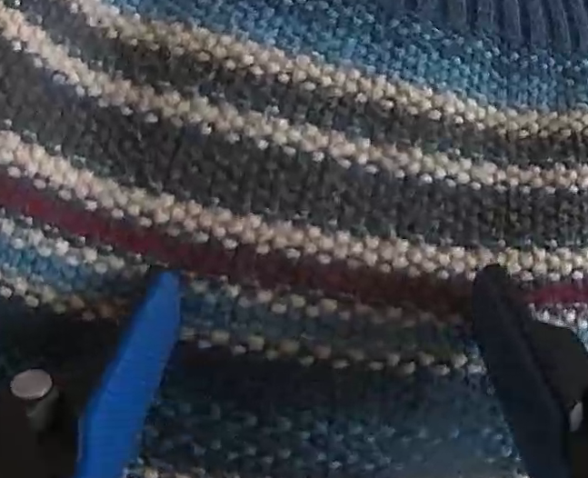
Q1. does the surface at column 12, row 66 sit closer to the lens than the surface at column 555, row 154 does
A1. yes

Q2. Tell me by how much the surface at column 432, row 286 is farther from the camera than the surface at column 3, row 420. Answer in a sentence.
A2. Subtracting the depth of the surface at column 3, row 420 from that of the surface at column 432, row 286 gives 5.5 cm.

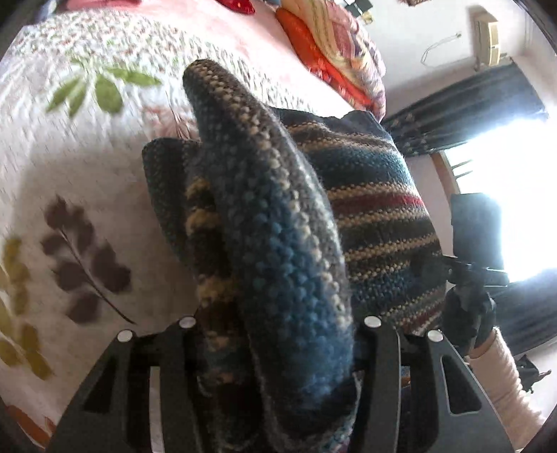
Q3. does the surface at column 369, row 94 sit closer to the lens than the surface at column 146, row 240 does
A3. no

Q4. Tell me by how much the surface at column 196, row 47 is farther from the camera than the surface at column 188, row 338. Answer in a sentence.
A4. Subtracting the depth of the surface at column 188, row 338 from that of the surface at column 196, row 47 gives 15.5 cm.

